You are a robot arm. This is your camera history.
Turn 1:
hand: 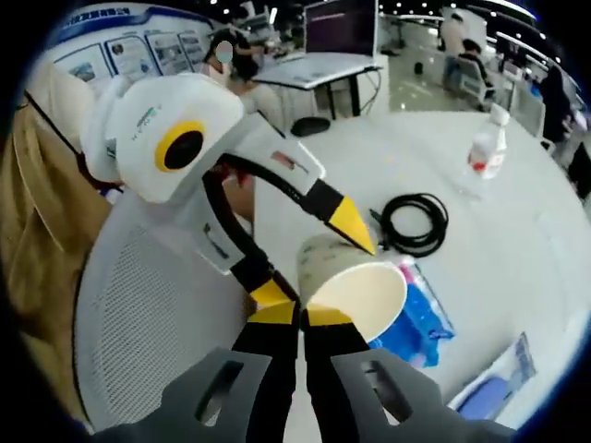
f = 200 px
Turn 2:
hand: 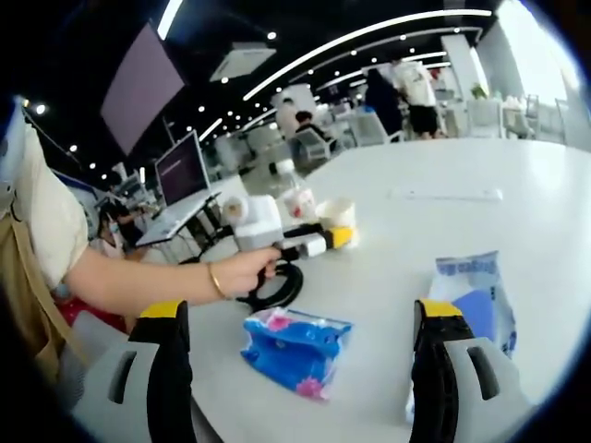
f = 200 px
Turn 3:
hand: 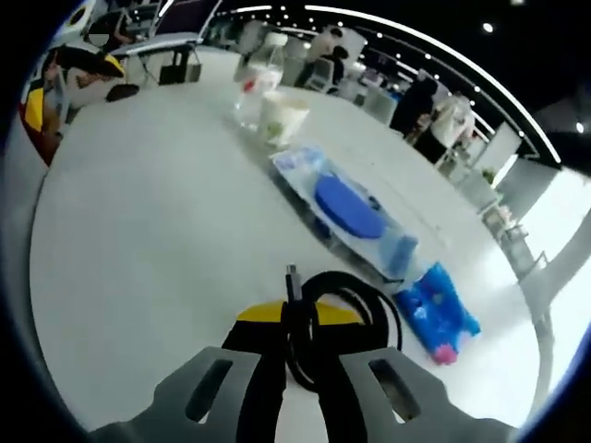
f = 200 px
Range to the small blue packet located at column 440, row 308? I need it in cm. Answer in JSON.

{"value_cm": 16.8}

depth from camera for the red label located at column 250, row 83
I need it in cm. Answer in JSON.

{"value_cm": 24.7}

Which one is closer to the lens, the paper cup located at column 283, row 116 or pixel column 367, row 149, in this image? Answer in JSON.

{"value": "paper cup located at column 283, row 116"}

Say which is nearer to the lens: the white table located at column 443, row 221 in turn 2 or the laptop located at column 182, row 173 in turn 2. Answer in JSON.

{"value": "white table"}

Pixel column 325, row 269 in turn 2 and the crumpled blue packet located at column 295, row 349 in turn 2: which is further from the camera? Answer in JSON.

{"value": "pixel column 325, row 269 in turn 2"}

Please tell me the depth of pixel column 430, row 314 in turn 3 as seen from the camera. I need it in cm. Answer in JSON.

{"value_cm": 16.2}

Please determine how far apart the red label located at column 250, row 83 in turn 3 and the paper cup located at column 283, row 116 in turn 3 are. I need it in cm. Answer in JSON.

{"value_cm": 10.1}

